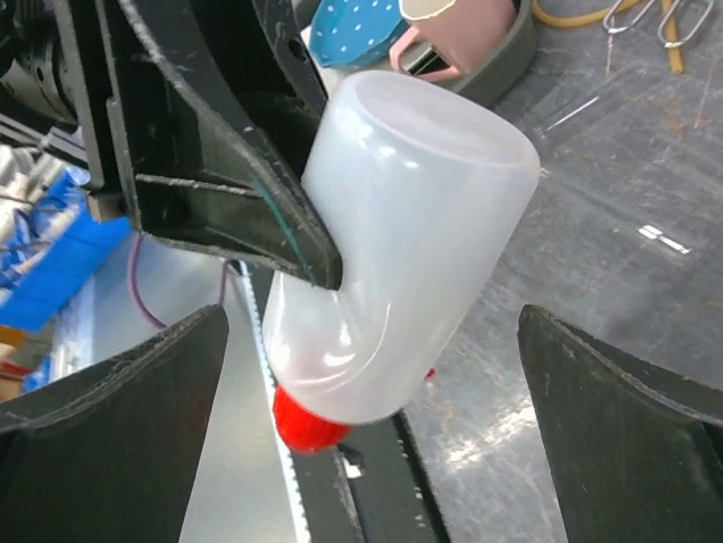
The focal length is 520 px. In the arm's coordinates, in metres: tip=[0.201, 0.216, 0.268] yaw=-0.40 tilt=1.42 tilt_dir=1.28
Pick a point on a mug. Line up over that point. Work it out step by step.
Mug: at (456, 5)
Where the gripper would land: (372, 317)
Error right in the image ≈ -0.022 m, after correcting for the viewing angle (in raw pixels, the point is right of the landing spot)
Error up in the image ≈ 0.313 m
Image right, in the arm's axes = (cos(yaw), sin(yaw)) = (cos(-0.40), sin(-0.40)) = (0.921, -0.389)
Image up, in the arm's axes = (-sin(yaw), cos(yaw)) = (0.389, 0.921)
Move = error right · image right + error up · image up = -0.022 · (0.921, -0.389) + 0.313 · (0.389, 0.921) = (0.101, 0.297) m
Goal = tip + move = (0.201, 0.216) + (0.101, 0.297) = (0.302, 0.513) m
Distance to move = √(0.101² + 0.297²) = 0.314 m
Already lined up (within 0.02 m)? 0.314 ≥ 0.02, so no
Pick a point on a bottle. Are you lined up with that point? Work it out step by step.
Bottle: at (421, 180)
Where the gripper would land: (372, 317)
Error right in the image ≈ 0.034 m
Error up in the image ≈ 0.019 m
Image right, in the arm's axes = (cos(yaw), sin(yaw)) = (cos(-0.40), sin(-0.40)) = (0.921, -0.389)
Image up, in the arm's axes = (-sin(yaw), cos(yaw)) = (0.389, 0.921)
Move = error right · image right + error up · image up = 0.034 · (0.921, -0.389) + 0.019 · (0.389, 0.921) = (0.039, 0.004) m
Goal = tip + move = (0.201, 0.216) + (0.039, 0.004) = (0.240, 0.220) m
Distance to move = √(0.039² + 0.004²) = 0.039 m
Lined up (within 0.02 m)? 0.039 ≥ 0.02, so no
